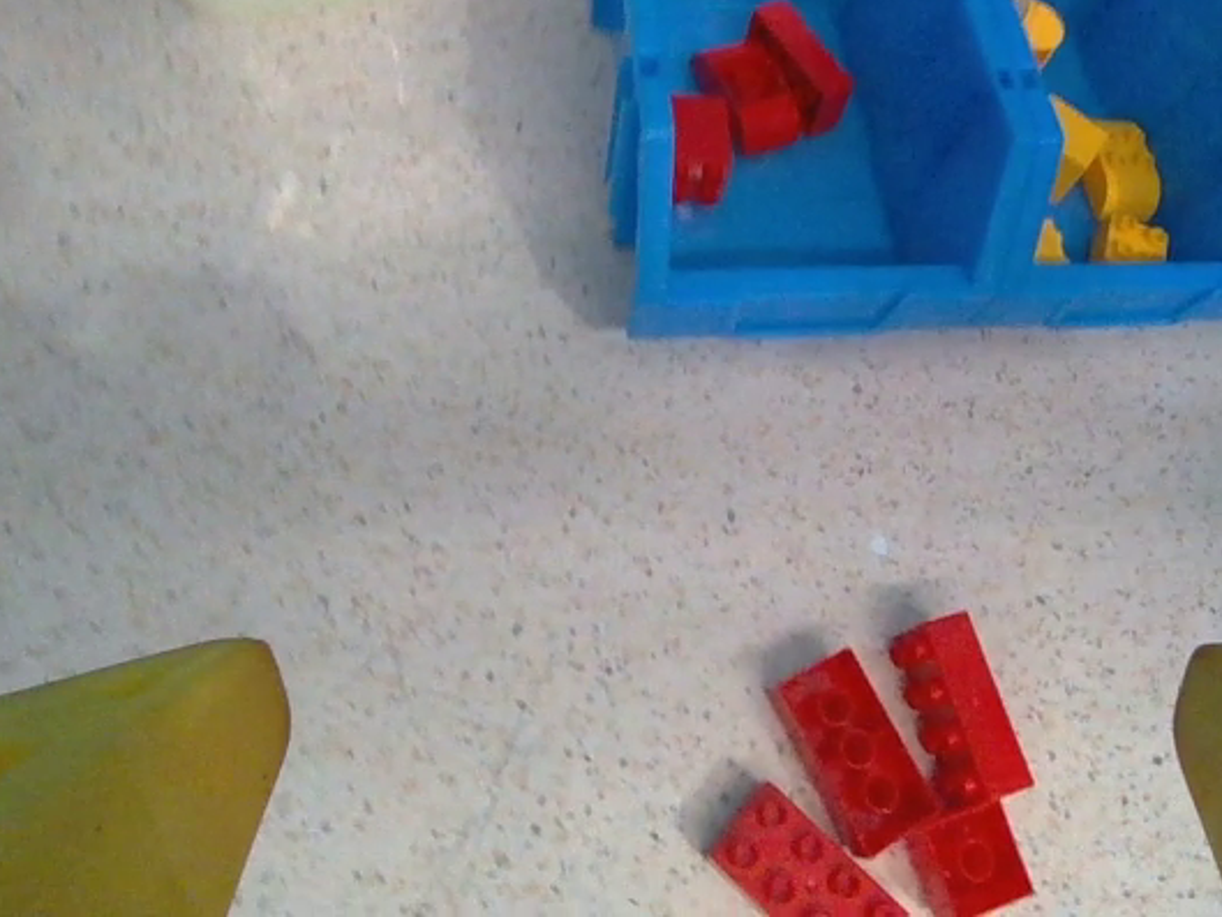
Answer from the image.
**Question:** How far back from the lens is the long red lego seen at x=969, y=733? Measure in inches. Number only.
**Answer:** 12.5

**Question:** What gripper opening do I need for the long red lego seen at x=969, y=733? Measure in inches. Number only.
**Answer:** 1.2

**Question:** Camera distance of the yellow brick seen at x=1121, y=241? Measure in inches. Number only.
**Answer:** 17.5

